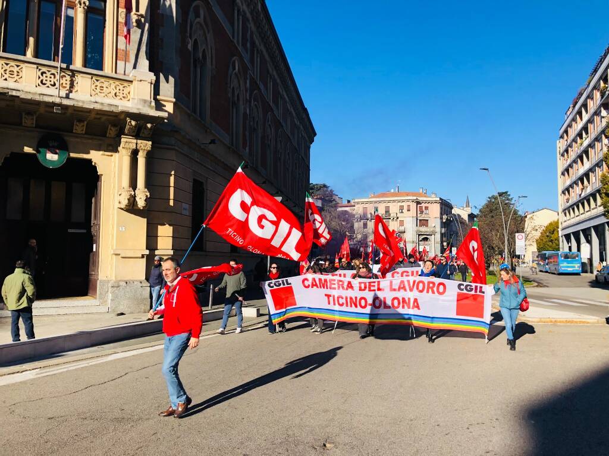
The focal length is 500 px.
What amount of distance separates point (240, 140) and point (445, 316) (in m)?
17.2

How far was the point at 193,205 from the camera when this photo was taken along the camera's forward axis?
19.0 meters

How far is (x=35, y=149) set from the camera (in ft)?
47.4

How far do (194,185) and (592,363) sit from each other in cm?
1441

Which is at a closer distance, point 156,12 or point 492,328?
point 492,328

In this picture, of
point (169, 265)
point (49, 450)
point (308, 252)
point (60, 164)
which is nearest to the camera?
point (49, 450)

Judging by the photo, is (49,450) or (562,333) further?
(562,333)

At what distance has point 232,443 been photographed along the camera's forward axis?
4754mm

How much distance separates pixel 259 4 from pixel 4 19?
55.1ft

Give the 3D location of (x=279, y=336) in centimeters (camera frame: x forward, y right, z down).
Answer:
(1159, -58, 255)

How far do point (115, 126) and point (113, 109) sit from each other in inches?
40.9

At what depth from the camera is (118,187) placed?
15.4 m

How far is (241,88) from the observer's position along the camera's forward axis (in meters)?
25.8

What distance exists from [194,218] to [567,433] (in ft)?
52.0

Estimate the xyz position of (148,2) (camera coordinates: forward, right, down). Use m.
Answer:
(16.17, -5.07, -7.35)

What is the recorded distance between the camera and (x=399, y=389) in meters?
6.72

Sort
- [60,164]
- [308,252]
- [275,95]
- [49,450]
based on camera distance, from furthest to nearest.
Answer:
[275,95] > [60,164] > [308,252] > [49,450]

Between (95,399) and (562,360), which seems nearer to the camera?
(95,399)

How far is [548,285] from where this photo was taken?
38094mm

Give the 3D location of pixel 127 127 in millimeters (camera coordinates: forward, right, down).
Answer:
(14859, -5296, -3000)

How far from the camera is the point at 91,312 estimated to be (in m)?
14.6

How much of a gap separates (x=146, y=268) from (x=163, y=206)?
6.93 feet

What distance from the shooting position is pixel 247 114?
26938mm
